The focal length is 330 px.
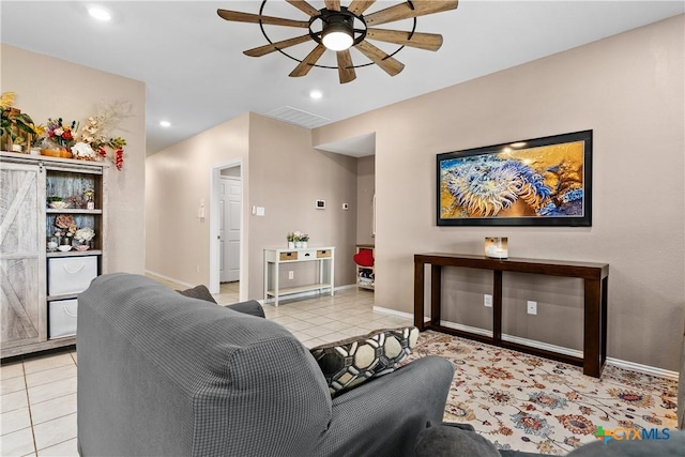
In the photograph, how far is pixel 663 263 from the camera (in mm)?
2555

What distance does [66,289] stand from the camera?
2951mm

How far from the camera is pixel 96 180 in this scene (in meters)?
3.38

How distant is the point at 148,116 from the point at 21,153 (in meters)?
2.25

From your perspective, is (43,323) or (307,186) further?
(307,186)

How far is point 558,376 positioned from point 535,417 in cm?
76

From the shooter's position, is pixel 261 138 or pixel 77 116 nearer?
pixel 77 116

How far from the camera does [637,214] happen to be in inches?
105

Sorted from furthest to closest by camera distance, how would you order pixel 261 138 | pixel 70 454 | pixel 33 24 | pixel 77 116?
pixel 261 138, pixel 77 116, pixel 33 24, pixel 70 454

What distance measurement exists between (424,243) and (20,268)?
383 centimetres

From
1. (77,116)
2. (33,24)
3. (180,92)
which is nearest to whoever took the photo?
(33,24)

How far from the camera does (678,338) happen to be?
2.50 m

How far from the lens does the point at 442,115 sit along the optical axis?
384cm

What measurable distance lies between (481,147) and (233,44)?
8.53 feet

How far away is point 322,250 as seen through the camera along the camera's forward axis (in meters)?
5.39

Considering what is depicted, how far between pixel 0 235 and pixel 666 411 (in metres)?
4.84

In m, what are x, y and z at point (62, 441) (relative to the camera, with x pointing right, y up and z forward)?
(-1.47, -1.12, 1.76)

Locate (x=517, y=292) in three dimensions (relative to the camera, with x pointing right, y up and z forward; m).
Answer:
(1.72, -0.63, 3.29)

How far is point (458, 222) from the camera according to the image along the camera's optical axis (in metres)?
3.69

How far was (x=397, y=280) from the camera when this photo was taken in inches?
170

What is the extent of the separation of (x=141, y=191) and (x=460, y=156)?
353 centimetres

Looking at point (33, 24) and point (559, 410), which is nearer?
point (559, 410)

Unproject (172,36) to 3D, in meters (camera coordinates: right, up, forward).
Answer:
(-1.43, 1.62, 2.83)
